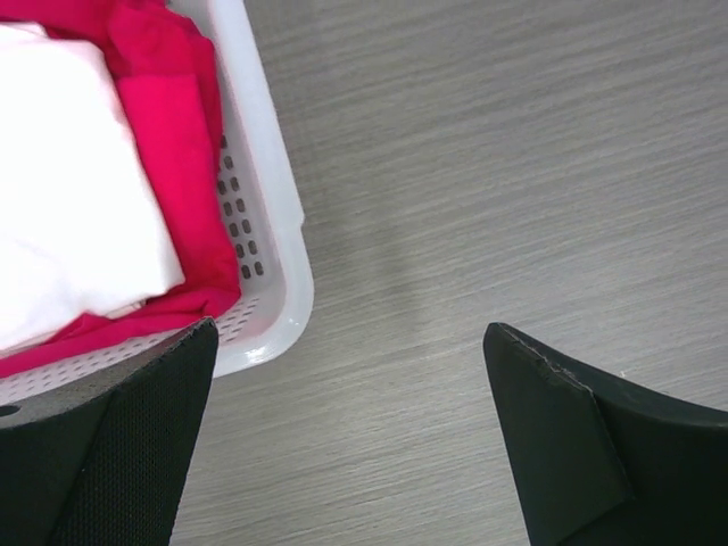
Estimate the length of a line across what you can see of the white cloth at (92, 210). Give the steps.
Actual size ≈ 16.4 cm
Opposite edges: (92, 46), (92, 312)
Size in pixels = 312 - 46 = 266 px
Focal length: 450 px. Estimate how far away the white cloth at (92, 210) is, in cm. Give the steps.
Distance = focal length · actual size / size in pixels = 450 · 16.4 / 266 = 27.7 cm
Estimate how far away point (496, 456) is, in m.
0.324
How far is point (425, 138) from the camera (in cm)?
32.1
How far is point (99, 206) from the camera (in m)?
0.265
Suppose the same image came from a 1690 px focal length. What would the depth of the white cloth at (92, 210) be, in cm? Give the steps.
Distance = focal length · actual size / size in pixels = 1690 · 16.4 / 266 = 104.2 cm
